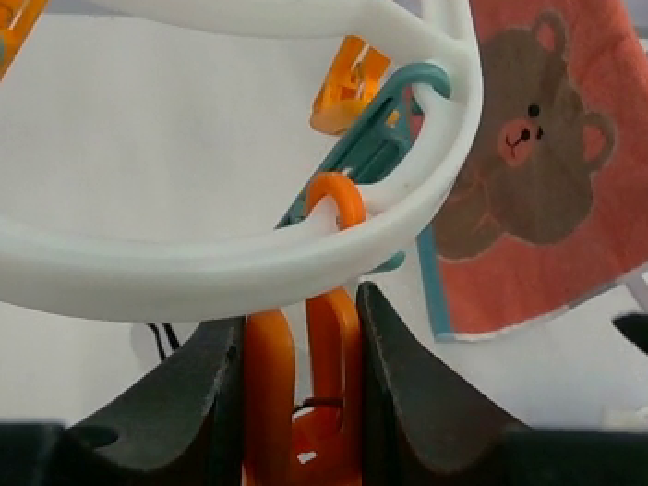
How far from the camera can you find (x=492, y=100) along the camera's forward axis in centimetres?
53.1

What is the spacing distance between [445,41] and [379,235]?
0.05m

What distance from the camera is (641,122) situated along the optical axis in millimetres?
413

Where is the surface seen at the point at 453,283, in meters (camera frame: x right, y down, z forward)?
(0.101, 0.031, 0.569)

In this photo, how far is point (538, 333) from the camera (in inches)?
22.83

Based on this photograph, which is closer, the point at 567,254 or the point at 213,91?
the point at 567,254

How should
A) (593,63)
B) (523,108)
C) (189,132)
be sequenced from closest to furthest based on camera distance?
(593,63)
(523,108)
(189,132)

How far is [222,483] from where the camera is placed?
0.317ft

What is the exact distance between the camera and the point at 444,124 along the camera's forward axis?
5.29 inches

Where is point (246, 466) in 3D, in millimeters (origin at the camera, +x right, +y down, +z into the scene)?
(-13, 37, 123)

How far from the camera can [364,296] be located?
137 mm

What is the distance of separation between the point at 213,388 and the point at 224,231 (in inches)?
18.05

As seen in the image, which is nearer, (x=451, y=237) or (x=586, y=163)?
(x=586, y=163)

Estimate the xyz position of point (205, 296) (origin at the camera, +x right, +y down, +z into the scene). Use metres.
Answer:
(-0.017, 0.007, 0.103)

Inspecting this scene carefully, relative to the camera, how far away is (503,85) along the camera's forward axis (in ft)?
1.69

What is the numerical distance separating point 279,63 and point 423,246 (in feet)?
0.70

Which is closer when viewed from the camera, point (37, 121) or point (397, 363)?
point (397, 363)

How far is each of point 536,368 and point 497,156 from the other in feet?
0.55

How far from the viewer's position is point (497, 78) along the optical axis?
52.1cm

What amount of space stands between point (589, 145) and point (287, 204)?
23.4 centimetres

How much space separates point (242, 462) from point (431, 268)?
464 millimetres

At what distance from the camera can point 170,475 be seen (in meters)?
0.06

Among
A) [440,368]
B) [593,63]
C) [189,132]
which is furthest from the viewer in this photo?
[189,132]
